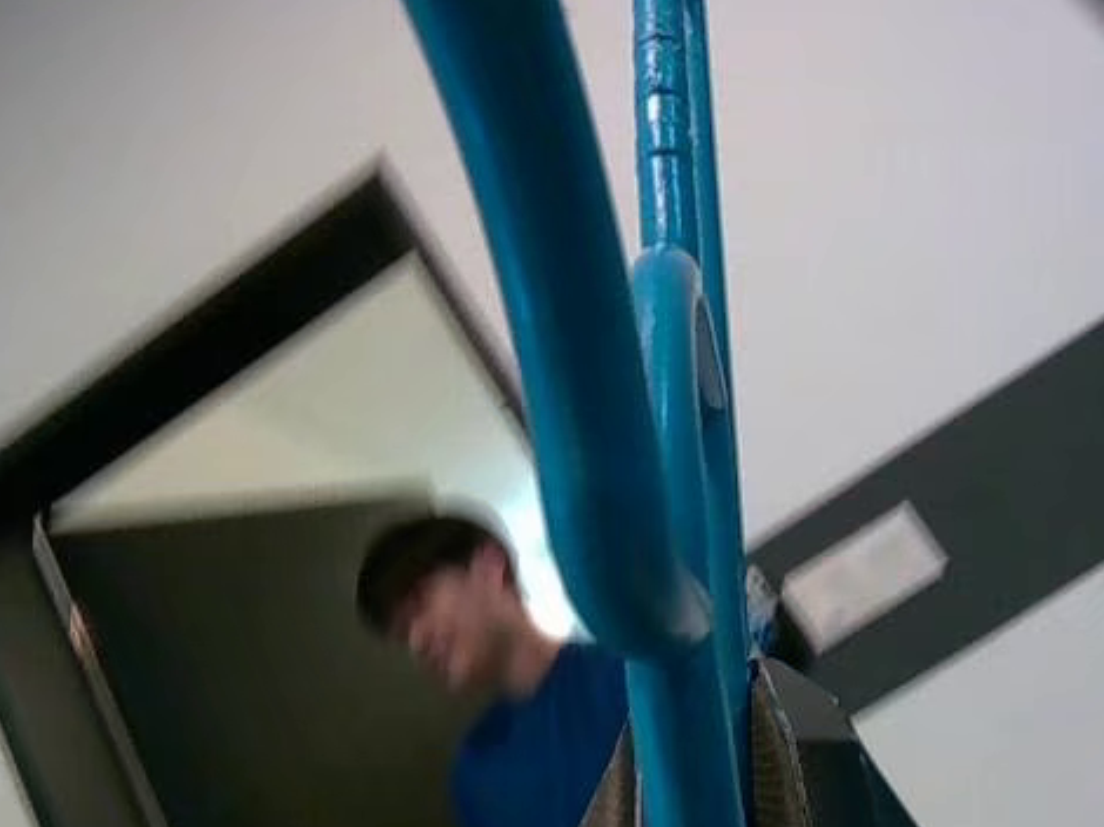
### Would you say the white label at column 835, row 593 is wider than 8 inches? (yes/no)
no

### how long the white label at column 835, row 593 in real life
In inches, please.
7 inches

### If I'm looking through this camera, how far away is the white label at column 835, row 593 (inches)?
40 inches

